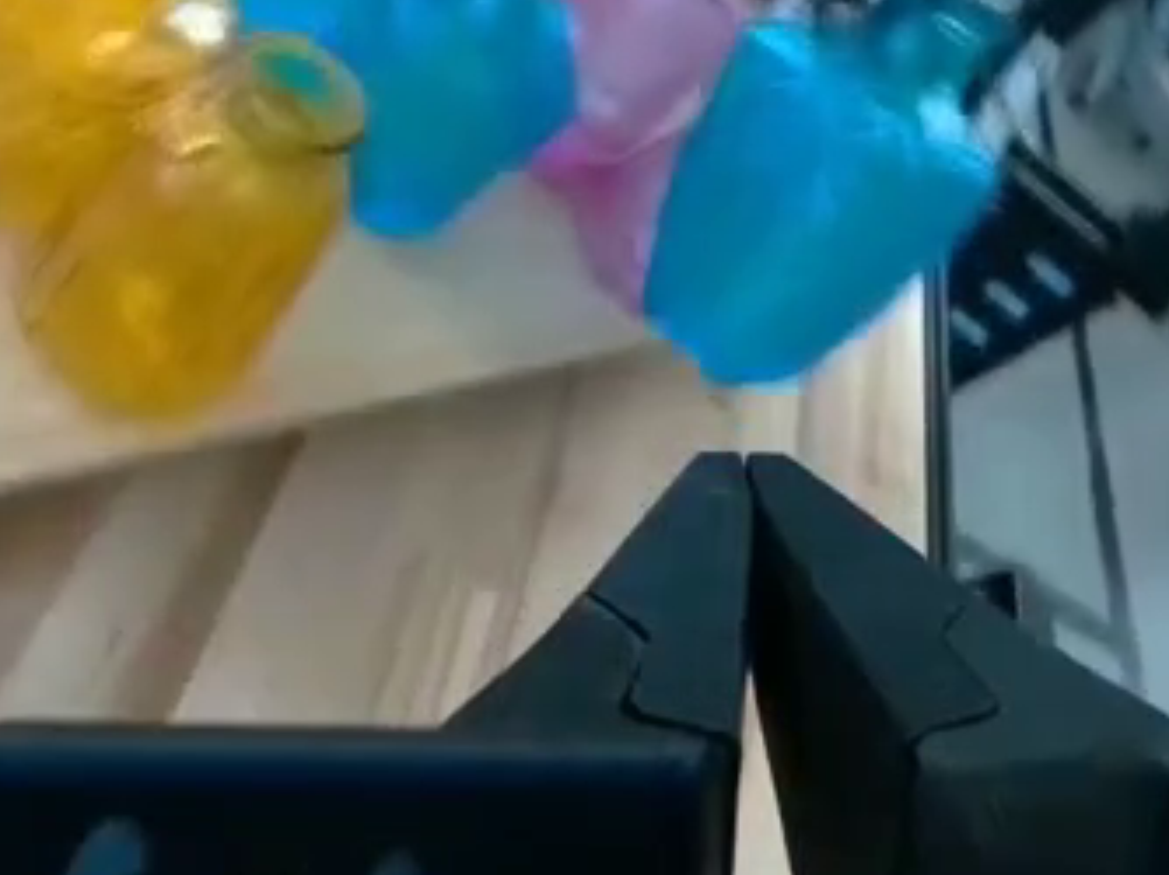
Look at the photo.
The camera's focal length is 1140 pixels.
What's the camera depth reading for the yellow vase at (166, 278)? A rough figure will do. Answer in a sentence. It's about 28 cm away.
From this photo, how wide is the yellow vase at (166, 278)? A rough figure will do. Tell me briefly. Something like 5 cm.
